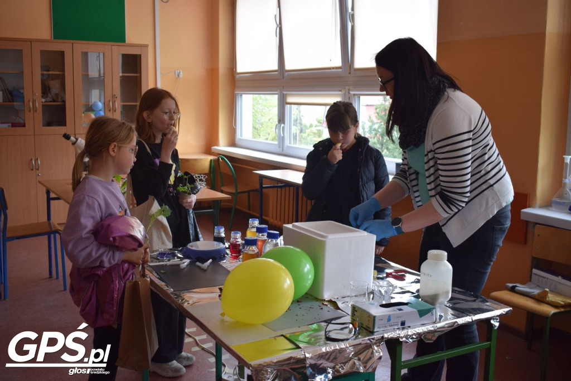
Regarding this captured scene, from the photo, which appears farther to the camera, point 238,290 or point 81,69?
point 81,69

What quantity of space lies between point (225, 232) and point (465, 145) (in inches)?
155

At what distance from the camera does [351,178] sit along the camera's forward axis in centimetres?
276

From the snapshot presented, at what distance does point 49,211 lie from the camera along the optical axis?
4.21 metres

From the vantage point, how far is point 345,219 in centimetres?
275

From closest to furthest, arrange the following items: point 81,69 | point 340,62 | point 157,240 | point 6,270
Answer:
1. point 157,240
2. point 6,270
3. point 340,62
4. point 81,69

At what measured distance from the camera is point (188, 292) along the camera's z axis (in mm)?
1623

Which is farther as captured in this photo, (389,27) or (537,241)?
(389,27)

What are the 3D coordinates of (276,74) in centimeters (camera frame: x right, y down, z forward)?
(-9, -121, 559)

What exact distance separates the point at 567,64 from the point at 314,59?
2.45 m

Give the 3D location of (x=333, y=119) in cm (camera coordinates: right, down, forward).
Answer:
(24, -36, 271)

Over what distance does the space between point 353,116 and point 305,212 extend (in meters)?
2.17

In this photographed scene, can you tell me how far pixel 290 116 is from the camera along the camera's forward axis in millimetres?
5488

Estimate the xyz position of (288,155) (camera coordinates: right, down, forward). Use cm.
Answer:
(3, -36, 550)

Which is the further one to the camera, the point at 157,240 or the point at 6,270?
the point at 6,270

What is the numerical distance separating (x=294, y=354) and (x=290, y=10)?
4.52 metres

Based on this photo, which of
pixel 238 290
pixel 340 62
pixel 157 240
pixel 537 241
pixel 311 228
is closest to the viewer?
pixel 238 290

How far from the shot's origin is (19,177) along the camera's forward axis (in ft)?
17.1

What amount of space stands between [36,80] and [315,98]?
2712 mm

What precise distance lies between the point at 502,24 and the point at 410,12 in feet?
3.09

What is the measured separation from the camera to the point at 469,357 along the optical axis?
5.87 feet

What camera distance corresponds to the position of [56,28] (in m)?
5.52

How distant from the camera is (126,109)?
574 cm
